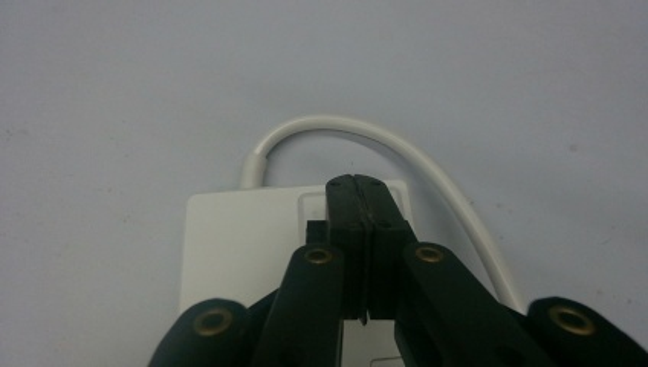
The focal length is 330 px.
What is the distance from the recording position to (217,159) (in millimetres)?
157

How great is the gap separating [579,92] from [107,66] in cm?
24.9

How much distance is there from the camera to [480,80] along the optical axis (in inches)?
6.83

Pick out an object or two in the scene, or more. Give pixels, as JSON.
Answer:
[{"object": "cable", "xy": [344, 127]}]

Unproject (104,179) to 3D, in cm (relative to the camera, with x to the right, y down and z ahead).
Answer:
(-10.1, -0.2, 15.3)

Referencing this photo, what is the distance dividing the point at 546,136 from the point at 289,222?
0.438ft

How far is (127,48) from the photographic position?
180 mm

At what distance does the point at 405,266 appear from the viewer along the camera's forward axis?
0.071m

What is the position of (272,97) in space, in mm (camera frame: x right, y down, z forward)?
(-26, -44, 169)

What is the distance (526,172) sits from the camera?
15.5cm

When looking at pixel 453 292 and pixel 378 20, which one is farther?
pixel 378 20

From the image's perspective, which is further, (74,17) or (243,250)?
(74,17)

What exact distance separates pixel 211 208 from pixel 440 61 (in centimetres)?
13.9

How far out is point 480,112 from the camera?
0.546 ft

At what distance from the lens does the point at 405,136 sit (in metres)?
0.161

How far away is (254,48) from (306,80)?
0.036 meters

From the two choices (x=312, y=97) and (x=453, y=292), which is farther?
(x=312, y=97)

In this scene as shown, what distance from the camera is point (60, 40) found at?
182mm
